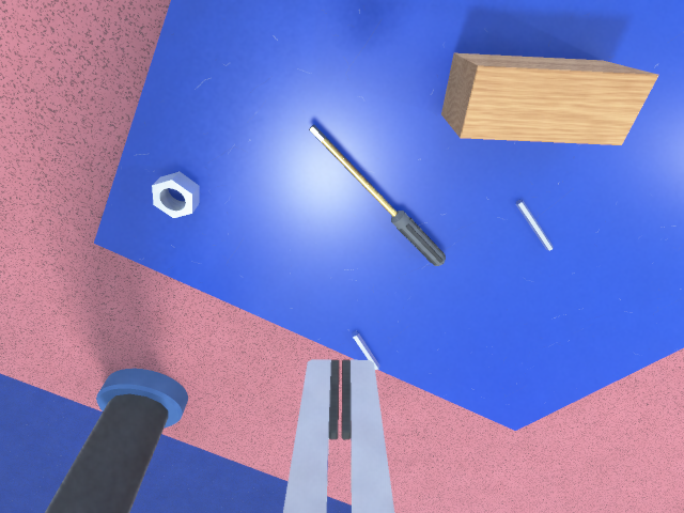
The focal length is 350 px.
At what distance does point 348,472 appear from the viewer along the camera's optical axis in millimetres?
525

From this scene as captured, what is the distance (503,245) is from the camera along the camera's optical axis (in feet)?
0.884

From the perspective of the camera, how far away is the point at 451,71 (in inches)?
7.66

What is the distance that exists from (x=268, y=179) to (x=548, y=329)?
0.287 meters

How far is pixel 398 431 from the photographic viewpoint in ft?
1.469

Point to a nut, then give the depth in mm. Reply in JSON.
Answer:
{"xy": [169, 200], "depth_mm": 242}

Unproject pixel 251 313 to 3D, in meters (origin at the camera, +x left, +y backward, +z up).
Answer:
(0.083, -0.320, -0.053)

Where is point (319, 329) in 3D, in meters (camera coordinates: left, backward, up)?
(0.022, -0.330, -0.069)

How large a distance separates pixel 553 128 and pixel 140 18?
0.729ft

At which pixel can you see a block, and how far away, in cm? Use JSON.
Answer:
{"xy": [543, 98], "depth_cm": 16.5}

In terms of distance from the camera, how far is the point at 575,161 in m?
0.229

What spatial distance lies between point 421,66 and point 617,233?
0.197 metres

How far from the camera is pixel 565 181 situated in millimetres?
237

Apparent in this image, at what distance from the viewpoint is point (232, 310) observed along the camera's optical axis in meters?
0.318

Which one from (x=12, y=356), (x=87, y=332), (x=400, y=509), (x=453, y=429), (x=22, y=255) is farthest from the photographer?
(x=400, y=509)

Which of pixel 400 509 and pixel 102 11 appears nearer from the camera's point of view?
pixel 102 11

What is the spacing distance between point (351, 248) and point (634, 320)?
0.893ft

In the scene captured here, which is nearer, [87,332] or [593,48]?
[593,48]

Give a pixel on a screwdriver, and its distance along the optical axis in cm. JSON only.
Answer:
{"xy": [395, 215], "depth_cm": 24.4}

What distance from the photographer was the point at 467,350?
0.346 metres
